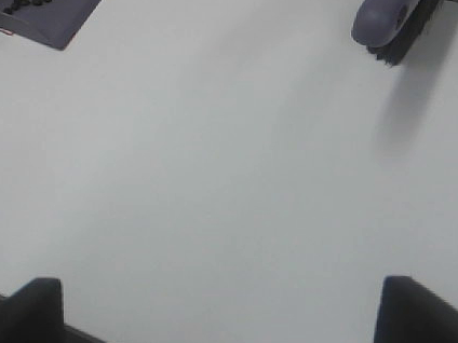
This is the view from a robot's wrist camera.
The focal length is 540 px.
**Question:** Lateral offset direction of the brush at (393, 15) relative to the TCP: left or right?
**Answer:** Right

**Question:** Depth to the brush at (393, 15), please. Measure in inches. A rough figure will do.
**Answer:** About 14 inches

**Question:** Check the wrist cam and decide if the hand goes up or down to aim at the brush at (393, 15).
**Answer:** Up

